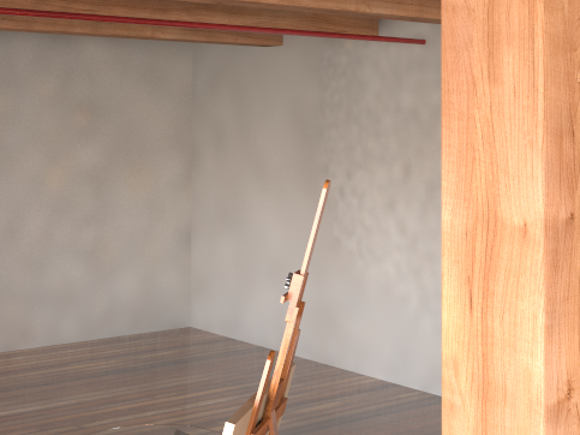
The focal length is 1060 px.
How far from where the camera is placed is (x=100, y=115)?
11.6 metres

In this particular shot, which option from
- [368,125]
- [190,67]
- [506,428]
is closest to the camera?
[506,428]

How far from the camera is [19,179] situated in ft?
36.3

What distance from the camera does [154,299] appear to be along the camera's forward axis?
12146mm

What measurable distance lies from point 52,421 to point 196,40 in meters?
3.77

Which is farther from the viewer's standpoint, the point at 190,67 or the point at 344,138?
the point at 190,67

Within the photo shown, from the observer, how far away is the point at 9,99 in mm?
10921

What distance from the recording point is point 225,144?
11.7 metres

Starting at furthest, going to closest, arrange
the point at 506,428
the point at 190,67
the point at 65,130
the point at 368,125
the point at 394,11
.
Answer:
the point at 190,67
the point at 65,130
the point at 368,125
the point at 394,11
the point at 506,428

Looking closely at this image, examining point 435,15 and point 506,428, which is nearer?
point 506,428

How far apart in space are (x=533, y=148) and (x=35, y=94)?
9.53 meters

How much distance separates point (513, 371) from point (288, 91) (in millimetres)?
8679

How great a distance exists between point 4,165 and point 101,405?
10.3 ft

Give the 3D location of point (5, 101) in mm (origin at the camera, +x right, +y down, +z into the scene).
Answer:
(-2907, -1187, 10901)

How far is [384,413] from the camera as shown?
8.74 metres

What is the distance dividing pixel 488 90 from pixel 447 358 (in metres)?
0.60

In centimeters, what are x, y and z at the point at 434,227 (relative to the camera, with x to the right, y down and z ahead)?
(124, 8, 923)

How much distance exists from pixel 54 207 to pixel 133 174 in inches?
38.8

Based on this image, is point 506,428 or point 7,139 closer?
point 506,428

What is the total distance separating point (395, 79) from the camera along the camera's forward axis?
951 centimetres

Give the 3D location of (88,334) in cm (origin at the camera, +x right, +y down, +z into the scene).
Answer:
(-215, 123, 1168)

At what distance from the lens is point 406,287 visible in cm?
955

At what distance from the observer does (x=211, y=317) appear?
476 inches
